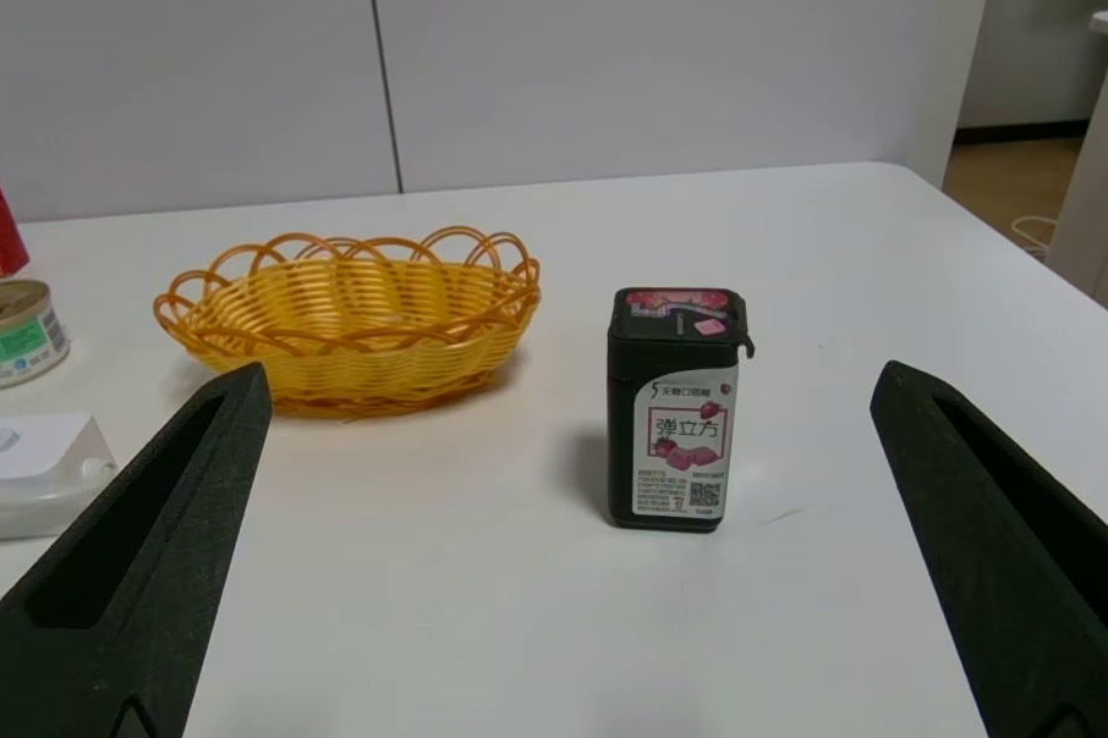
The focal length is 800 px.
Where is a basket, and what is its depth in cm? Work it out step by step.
Position in the image: (399, 339)
Endpoints: (167, 332), (531, 316)
Span in pixels = √((531 − 167)² + (332 − 316)²) = 364 px
Real span ≈ 17.5 cm
Depth = focal length × real span / span in pixels = 800 × 17.5 / 364 = 38.5 cm
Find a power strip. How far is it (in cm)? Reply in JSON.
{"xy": [18, 457], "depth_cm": 31.8}
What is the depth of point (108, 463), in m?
0.35
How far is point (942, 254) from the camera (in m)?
0.49
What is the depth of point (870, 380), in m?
0.38
